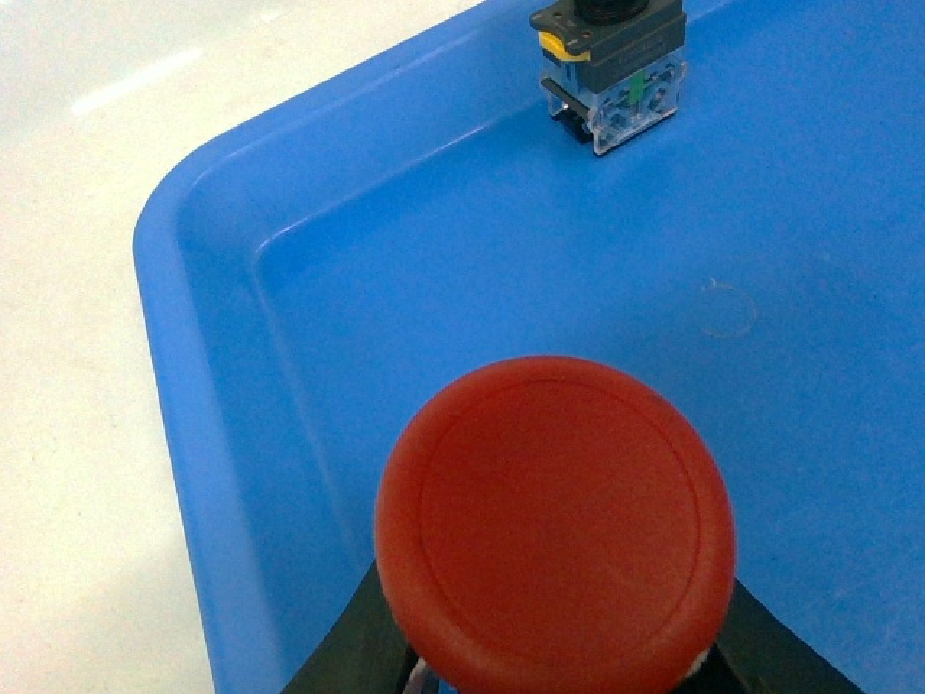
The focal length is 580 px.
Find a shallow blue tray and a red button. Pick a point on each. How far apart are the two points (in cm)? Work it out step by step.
Shallow blue tray: pixel (402, 230), depth ~ 19.2 cm
Red button: pixel (557, 541), depth ~ 6.1 cm
Offset in the image plane ~ 7.0 cm
Depth offset = 19.2 - 6.1 = 13.1 cm
Distance = sqrt(offset in the image plane**2 + depth offset**2) = sqrt(7.0**2 + 13.1**2) = 14.9 cm
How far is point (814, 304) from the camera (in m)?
0.149
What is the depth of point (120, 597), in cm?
15.1
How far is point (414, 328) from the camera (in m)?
0.172
